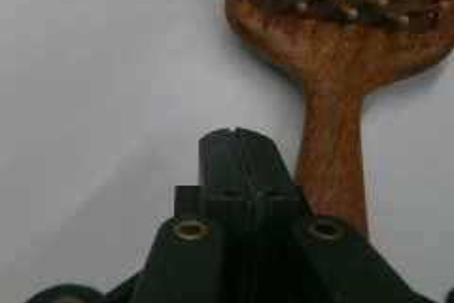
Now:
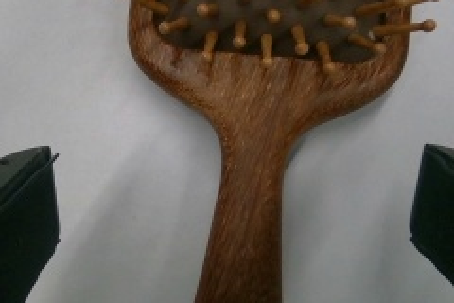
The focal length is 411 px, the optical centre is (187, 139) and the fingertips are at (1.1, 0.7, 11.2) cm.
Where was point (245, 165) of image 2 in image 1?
[330, 101]
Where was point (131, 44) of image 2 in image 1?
[228, 11]
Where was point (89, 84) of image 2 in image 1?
[182, 52]
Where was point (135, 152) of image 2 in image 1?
[221, 105]
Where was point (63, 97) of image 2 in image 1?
[160, 60]
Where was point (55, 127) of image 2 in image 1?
[153, 83]
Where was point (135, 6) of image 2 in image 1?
out of view
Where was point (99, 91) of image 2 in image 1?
[190, 58]
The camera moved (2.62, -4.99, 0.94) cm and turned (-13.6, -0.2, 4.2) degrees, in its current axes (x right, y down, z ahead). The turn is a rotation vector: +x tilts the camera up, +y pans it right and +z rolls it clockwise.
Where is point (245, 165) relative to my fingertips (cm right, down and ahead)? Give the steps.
Same point in image 1: (330, 101)
Lens distortion: small
Without the rotation = (330, 101) rotated by (13.6, 0.2, -4.2) degrees = (333, -13)
Parallax in y = -13 − 165 = -178 px
Pixels from centre = -13 − 139 = -152 px
Depth = (focal length × move down − pixels from centre × move ahead) ÷ parallax = (411 × (-4.99) − (-152) × 0.94) ÷ (-178) = (-2050.89 − (-142.88)) ÷ (-178) = -1908.01 ÷ (-178) = 10.7 cm
Right of the camera = (x − centre x) × depth ÷ focal length = (245 − 187) × 10.7 ÷ 411 = 1.5 cm
Down from the camera = (y − centre y) × depth ÷ focal length = (165 − 139) × 10.7 ÷ 411 = 0.7 cm
Offset = (right, down, depth) − fingertips = (1.5, 0.7, 10.7) − (1.1, 0.7, 11.2) = (0.4, 0.0, -0.5) cm
Between the fingers? yes
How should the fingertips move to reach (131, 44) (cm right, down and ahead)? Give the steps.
Same point in image 1: (228, 11)
Lens distortion: small
Without the rotation = (228, 11) rotated by (13.6, 0.2, -4.2) degrees = (220, -110)
Parallax in y = -110 − 44 = -154 px
Pixels from centre = -110 − 139 = -249 px
Depth = (focal length × move down − pixels from centre × move ahead) ÷ parallax = (411 × (-4.99) − (-249) × 0.94) ÷ (-154) = (-2050.89 − (-234.06)) ÷ (-154) = -1816.83 ÷ (-154) = 11.8 cm
Right of the camera = (x − centre x) × depth ÷ focal length = (131 − 187) × 11.8 ÷ 411 = -1.6 cm
Down from the camera = (y − centre y) × depth ÷ focal length = (44 − 139) × 11.8 ÷ 411 = -2.7 cm
Offset = (right, down, depth) − fingertips = (-1.6, -2.7, 11.8) − (1.1, 0.7, 11.2) = (-2.7, -3.4, 0.6) cm
Between the fingers? no
